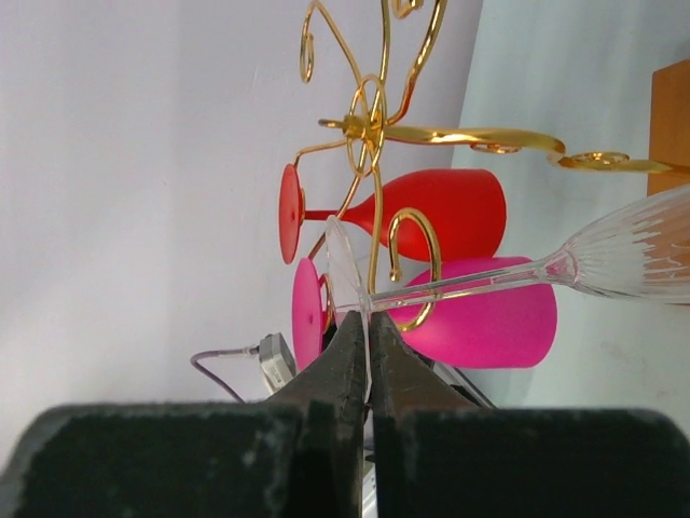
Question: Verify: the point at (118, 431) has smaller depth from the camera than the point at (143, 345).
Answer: Yes.

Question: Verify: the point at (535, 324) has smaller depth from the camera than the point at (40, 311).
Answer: Yes.

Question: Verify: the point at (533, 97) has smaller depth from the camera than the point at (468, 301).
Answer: No.

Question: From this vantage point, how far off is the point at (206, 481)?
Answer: 3.1 cm or so.

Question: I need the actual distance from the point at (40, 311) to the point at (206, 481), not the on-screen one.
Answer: It's about 82.2 cm.

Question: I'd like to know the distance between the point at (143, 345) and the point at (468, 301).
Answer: 64.1 cm

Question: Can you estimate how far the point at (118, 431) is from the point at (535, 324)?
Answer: It comes to 31.0 cm.

